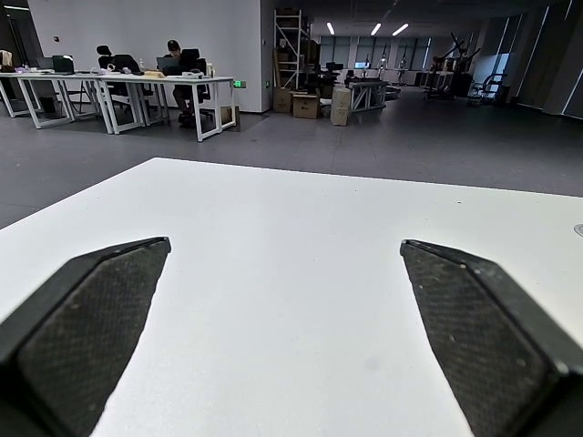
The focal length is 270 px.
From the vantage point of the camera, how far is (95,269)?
62 mm

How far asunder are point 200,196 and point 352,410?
0.356m

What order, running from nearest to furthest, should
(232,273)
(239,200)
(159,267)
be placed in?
(159,267) → (232,273) → (239,200)

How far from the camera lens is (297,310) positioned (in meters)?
0.236

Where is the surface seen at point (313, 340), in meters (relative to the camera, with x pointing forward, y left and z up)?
(0.212, -0.018, -0.083)

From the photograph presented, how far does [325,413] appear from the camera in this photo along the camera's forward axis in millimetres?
169

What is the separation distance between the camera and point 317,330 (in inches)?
8.65

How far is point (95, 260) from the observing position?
64 mm

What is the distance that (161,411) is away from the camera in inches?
6.56

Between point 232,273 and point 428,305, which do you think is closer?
point 428,305

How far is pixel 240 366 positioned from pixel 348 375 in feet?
0.247

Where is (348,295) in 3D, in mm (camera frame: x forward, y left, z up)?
(252, -53, -58)

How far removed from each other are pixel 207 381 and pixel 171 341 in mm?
44

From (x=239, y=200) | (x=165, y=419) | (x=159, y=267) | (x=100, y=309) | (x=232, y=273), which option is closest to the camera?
(x=100, y=309)

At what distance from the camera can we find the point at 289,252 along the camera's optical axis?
1.010 feet

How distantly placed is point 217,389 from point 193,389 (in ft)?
0.050

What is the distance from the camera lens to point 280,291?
0.256 m

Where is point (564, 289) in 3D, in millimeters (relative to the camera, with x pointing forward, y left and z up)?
(261, -260, -55)

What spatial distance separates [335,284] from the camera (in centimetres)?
26.4

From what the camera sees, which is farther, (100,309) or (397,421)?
(397,421)

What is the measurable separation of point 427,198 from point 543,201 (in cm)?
17.0

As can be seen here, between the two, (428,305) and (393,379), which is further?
(393,379)
